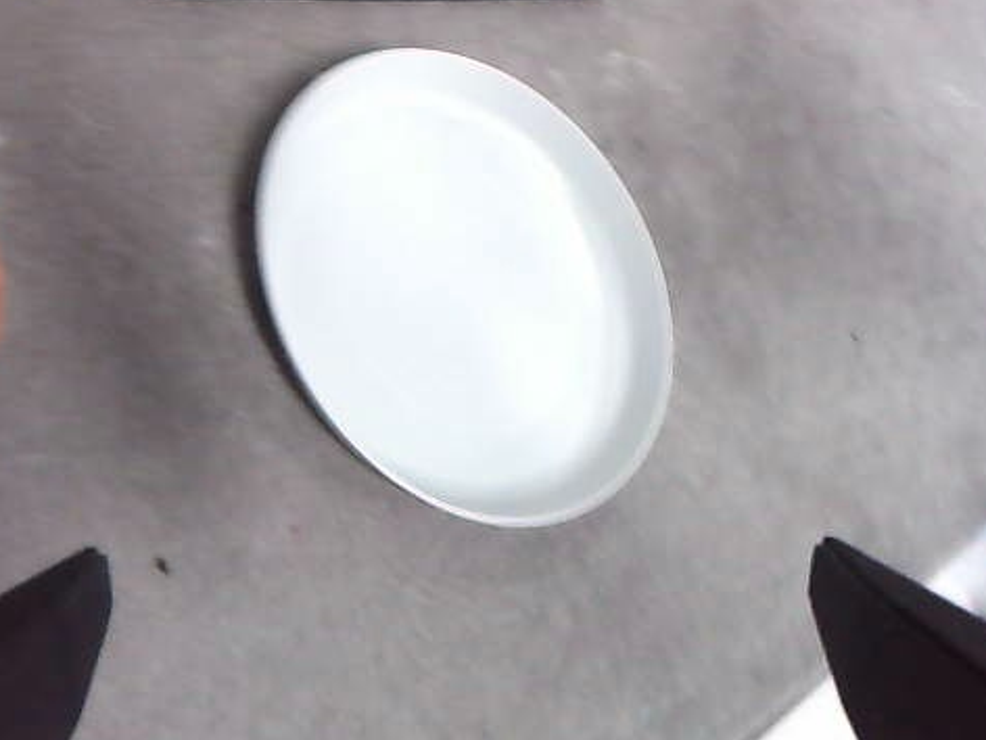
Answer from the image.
From the end effector fingertips to the white plate at x=458, y=279 it is 0.25 m.
